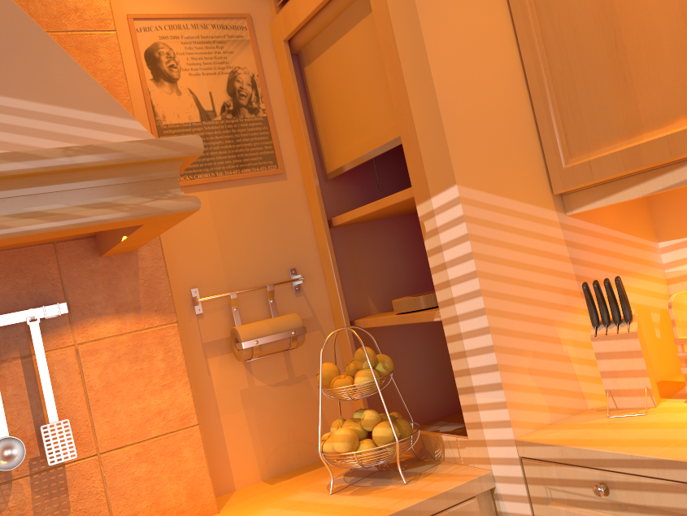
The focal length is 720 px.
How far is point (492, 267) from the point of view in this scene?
1571mm

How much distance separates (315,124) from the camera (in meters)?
2.18

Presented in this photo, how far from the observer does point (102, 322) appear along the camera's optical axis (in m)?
1.70

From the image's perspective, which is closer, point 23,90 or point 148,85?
point 23,90

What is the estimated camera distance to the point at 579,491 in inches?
55.0

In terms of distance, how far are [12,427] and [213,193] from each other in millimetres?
795

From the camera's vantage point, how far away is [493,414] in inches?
62.3

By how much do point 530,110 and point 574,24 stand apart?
22cm

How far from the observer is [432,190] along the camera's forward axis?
163cm

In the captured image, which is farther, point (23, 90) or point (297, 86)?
point (297, 86)

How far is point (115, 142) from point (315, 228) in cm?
99

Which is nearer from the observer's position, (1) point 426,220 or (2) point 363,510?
(2) point 363,510

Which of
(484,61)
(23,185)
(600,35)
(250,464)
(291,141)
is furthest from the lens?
(291,141)

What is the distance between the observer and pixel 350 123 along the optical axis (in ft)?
6.59

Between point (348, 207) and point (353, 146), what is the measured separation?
0.26 m

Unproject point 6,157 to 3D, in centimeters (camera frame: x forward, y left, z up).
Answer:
(113, 53, 16)

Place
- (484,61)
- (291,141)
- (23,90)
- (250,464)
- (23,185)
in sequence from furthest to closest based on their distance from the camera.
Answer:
(291,141), (250,464), (484,61), (23,90), (23,185)

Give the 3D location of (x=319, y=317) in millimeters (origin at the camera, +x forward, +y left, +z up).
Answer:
(2137, 72, -174)

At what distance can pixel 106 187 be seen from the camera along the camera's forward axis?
4.07ft

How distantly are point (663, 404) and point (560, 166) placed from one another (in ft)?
1.86

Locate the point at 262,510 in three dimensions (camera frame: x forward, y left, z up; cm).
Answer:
(171, 19, -60)

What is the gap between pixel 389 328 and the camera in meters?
2.24

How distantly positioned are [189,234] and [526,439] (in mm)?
1035
